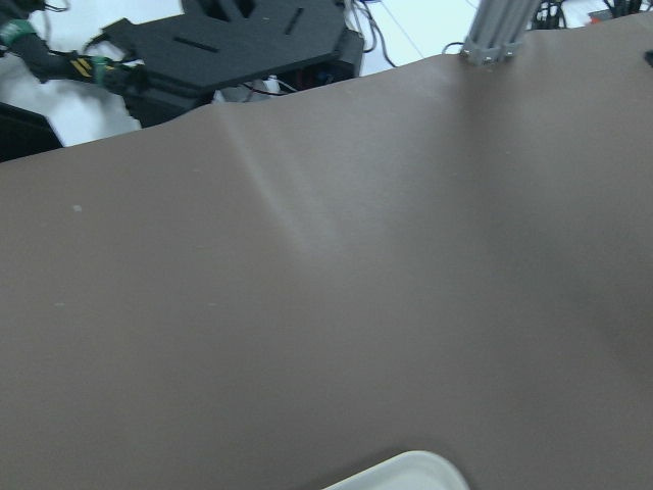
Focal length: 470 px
Operator: Need the camera-distance difference: point (362, 47) minus point (196, 475). (Unit: cm) Digits only.
Robot: 24.9
Operator: Say the depth of point (596, 65). (Unit: cm) Digits only.
Robot: 60.3
Operator: What is the depth value of point (470, 30)? (Unit: cm) Digits only.
Robot: 56.8
Operator: How far is point (100, 66) from where the picture was taken? (Unit: cm) Digits only.
Robot: 63.2
